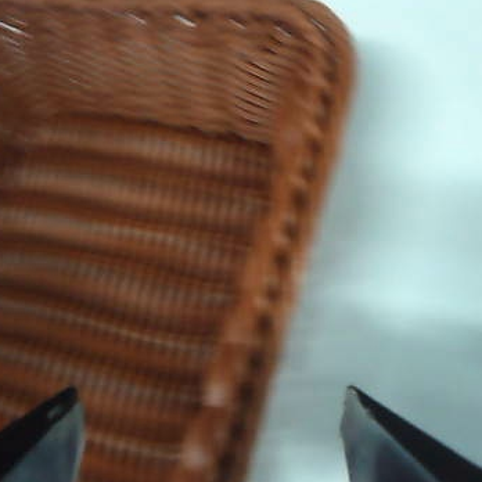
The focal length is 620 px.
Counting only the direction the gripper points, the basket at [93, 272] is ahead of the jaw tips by 6.2 in.
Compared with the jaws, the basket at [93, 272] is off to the left.
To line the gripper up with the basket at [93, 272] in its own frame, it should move 2.1 in left and 0.9 in down.
